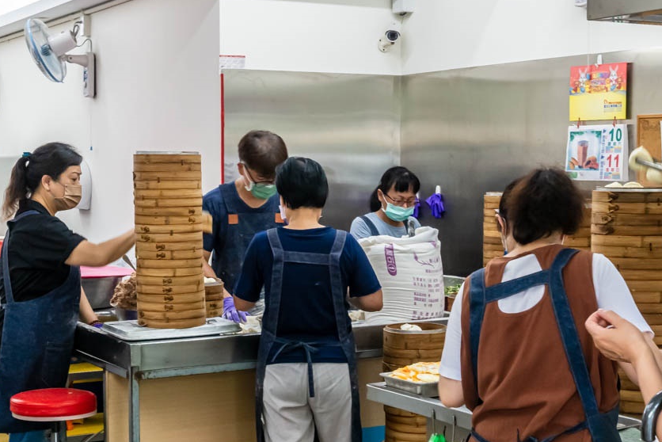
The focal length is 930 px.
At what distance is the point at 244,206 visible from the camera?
14.3 ft

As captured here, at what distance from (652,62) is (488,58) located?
120 centimetres

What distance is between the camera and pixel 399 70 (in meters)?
6.21

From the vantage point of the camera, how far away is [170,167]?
351cm

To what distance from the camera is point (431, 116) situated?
598 centimetres

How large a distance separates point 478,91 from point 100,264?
9.19 ft

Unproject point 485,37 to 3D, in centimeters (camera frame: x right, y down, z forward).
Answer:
(90, -107, 546)

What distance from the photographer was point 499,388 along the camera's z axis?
7.49ft

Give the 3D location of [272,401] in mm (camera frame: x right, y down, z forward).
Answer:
(-218, 675, 3486)

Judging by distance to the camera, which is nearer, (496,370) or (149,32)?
(496,370)

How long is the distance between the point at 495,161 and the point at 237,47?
1.68 m

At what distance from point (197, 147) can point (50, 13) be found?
8.50 ft

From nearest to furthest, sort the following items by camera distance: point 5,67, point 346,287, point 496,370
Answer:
1. point 496,370
2. point 346,287
3. point 5,67

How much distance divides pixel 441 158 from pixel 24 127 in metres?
5.04

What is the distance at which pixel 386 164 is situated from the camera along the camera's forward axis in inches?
245

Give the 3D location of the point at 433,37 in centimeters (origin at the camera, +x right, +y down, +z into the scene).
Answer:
(64, -115, 588)

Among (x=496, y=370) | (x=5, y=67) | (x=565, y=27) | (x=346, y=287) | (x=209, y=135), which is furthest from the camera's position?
(x=5, y=67)

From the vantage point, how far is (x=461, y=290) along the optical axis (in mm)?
2426

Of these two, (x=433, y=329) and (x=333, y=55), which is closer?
(x=433, y=329)

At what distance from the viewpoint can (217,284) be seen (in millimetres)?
3927

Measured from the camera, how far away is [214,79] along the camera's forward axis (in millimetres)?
5681

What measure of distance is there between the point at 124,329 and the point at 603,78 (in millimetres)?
2670

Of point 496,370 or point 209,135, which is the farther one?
point 209,135
